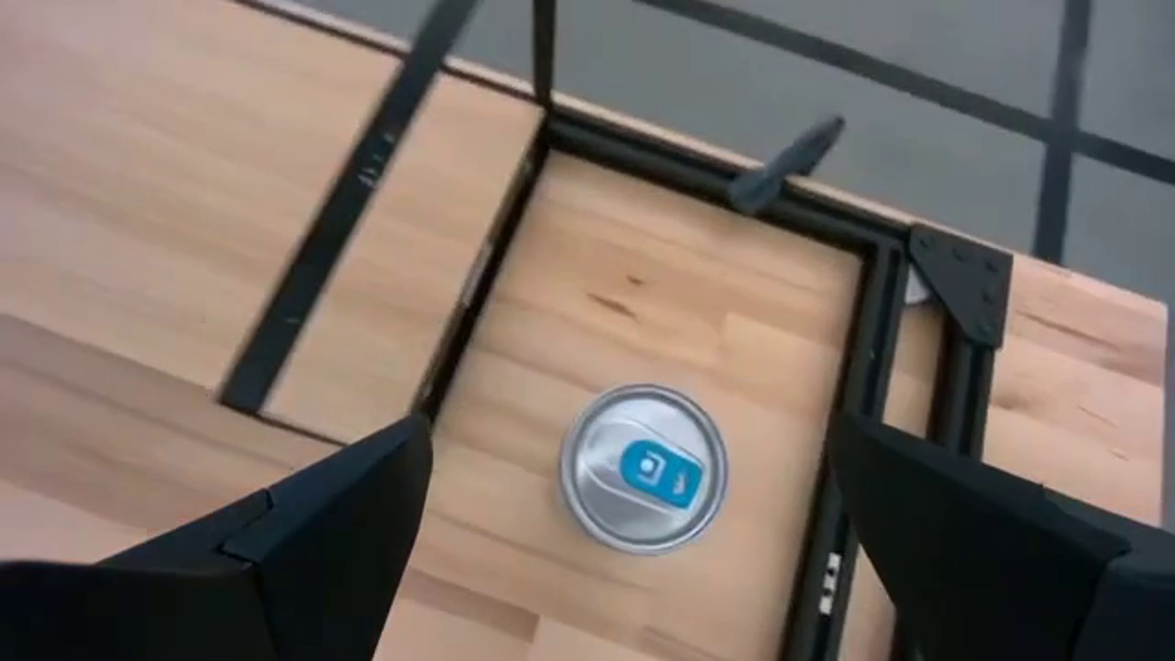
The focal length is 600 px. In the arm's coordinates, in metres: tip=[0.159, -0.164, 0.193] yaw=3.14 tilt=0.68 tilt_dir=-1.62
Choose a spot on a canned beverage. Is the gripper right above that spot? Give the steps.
Canned beverage: pixel (643, 461)
Going straight down, the gripper lands at: (589, 497)
Error right in the image ≈ 0.027 m
Error up in the image ≈ 0.017 m
Image right, in the arm's axes = (cos(yaw), sin(yaw)) = (cos(3.14), sin(3.14)) = (-1.000, 0.002)
Image up, in the arm's axes = (-sin(yaw), cos(yaw)) = (-0.002, -1.000)
Move = error right × image right + error up × image up = 0.027 × (-1.000, 0.002) + 0.017 × (-0.002, -1.000) = (-0.027, -0.017) m
Target = tip + move = (0.159, -0.164) + (-0.027, -0.017) = (0.132, -0.181) m
Length of the move = √((-0.027)² + (-0.017)²) = 0.032 m
Lined up (within 0.02 m)? 0.032 ≥ 0.02, so no
